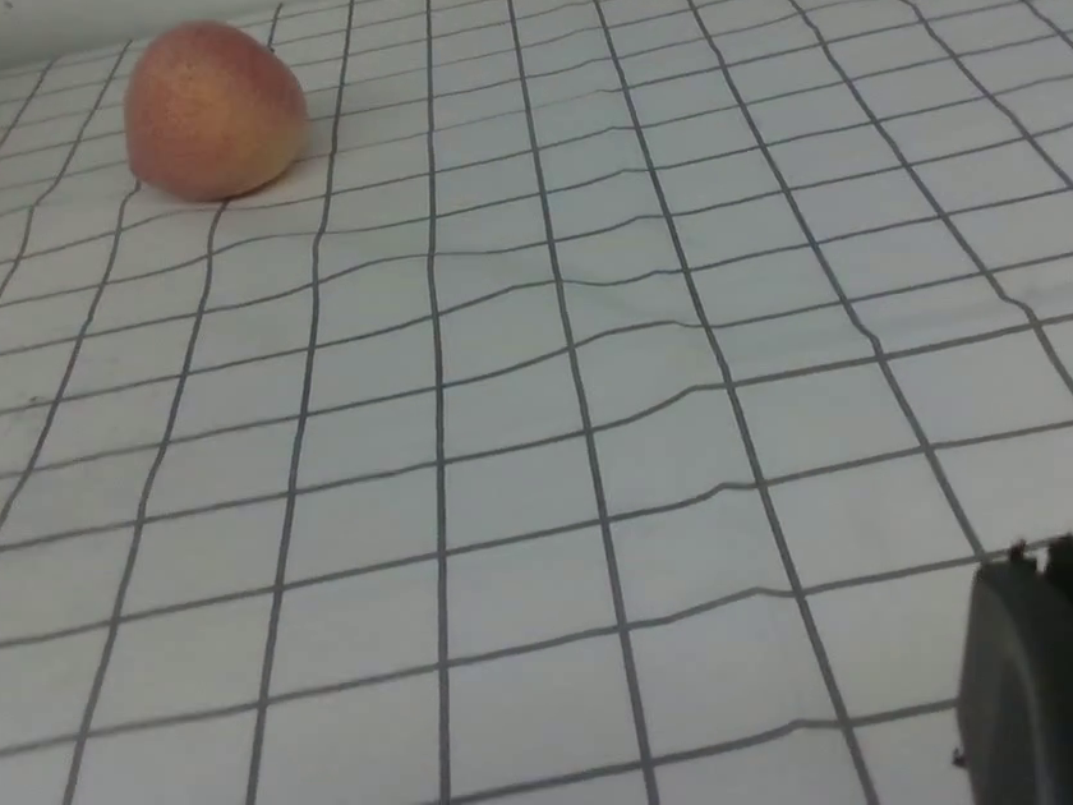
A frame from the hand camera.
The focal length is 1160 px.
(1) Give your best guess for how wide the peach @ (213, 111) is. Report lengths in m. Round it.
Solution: Maybe 0.08 m.
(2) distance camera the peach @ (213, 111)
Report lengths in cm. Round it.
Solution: 49 cm, roughly.
